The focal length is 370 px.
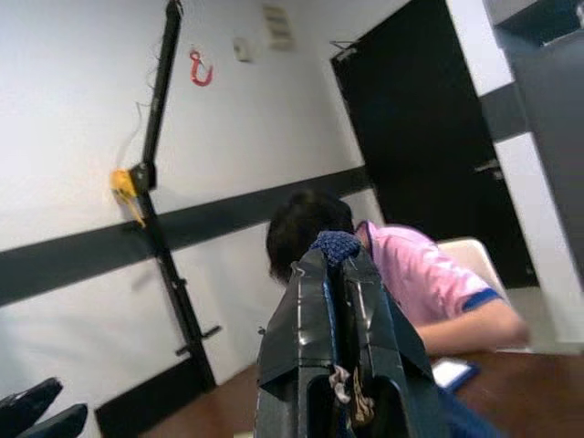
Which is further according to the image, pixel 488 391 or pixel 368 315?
pixel 488 391

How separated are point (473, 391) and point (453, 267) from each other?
0.738 ft

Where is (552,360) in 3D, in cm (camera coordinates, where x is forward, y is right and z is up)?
(49.4, 35.6, -20.2)

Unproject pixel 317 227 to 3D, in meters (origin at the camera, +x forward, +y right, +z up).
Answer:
(0.699, 0.050, -0.028)

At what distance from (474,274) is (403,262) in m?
0.134

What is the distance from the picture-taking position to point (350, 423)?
66 mm

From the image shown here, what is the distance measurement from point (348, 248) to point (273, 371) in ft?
0.133

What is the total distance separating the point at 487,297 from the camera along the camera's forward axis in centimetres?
59.0

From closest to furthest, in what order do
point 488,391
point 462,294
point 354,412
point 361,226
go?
point 354,412, point 488,391, point 462,294, point 361,226

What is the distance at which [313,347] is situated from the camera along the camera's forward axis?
0.069m

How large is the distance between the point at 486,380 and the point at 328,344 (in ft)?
1.777

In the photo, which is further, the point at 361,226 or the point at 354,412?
the point at 361,226

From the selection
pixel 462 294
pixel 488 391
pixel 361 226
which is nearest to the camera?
pixel 488 391

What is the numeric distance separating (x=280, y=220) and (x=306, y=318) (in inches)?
26.15

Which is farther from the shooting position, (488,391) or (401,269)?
(401,269)

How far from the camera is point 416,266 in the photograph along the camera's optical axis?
27.80 inches

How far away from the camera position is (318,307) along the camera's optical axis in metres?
0.078

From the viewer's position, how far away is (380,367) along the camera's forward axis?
0.212ft

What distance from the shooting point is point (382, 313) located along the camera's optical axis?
7.6cm

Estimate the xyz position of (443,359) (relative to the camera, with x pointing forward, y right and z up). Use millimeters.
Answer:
(576, 241, -233)

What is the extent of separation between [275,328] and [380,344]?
2.2 centimetres

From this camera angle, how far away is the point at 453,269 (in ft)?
2.136

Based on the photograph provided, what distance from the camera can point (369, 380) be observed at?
64mm
